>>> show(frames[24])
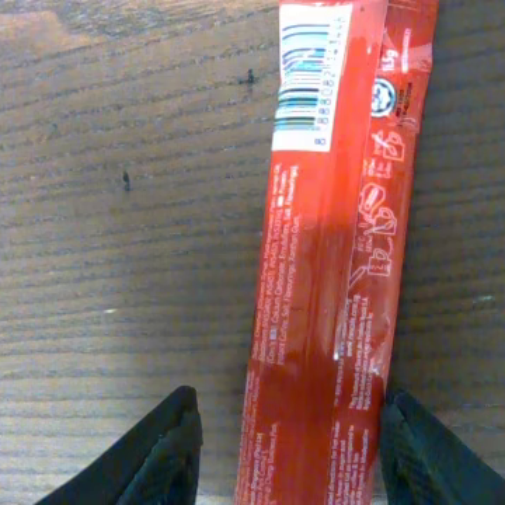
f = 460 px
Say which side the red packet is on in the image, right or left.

right

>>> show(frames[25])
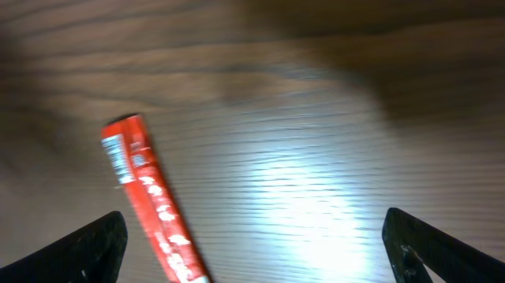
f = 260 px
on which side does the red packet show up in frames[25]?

left

